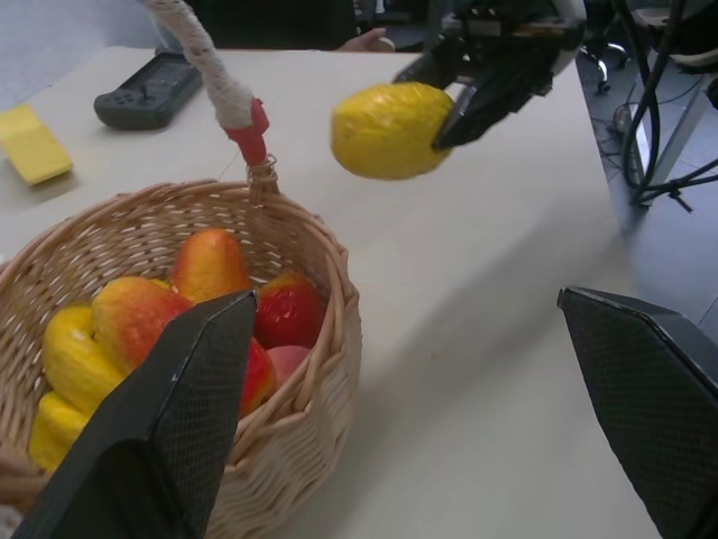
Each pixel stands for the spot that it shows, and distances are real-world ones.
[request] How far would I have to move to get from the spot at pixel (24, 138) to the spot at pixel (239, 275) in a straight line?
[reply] approximately 43.6 cm
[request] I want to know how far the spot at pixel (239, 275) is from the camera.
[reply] approximately 27.3 cm
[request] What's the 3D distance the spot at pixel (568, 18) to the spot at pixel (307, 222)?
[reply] approximately 17.0 cm
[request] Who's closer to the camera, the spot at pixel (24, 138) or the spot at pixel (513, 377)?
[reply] the spot at pixel (513, 377)
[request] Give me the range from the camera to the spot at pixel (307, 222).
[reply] approximately 25.4 cm
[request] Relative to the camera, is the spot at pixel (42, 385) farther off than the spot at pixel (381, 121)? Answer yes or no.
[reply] yes
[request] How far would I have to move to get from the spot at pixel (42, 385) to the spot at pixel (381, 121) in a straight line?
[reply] approximately 23.3 cm
